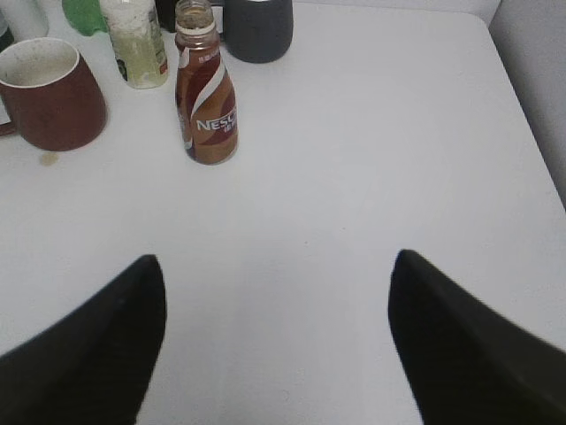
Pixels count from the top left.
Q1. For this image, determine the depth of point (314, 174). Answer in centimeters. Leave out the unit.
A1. 44.0

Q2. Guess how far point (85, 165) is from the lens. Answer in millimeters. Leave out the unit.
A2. 437

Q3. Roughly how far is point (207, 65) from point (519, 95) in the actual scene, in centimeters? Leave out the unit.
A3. 41.8

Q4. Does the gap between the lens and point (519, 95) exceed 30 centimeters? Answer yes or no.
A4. yes

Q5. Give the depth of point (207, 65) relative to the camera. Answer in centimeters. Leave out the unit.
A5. 36.3

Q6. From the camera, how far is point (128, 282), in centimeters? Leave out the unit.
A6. 9.9

